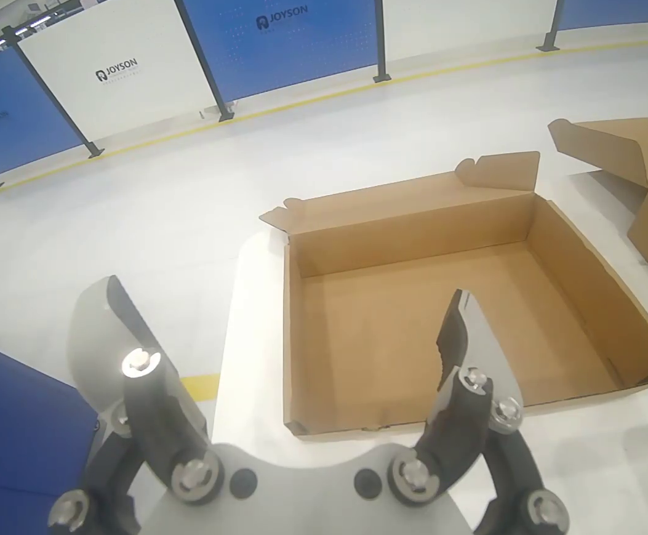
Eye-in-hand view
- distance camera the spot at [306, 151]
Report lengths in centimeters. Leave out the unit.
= 215.4
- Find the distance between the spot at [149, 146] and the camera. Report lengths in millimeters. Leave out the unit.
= 2835
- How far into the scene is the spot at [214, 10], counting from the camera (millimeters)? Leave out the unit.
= 2255
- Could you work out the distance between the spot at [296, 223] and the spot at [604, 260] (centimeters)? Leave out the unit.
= 35.7
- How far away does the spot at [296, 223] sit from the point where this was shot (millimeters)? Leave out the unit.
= 447
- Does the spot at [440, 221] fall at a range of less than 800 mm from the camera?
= yes
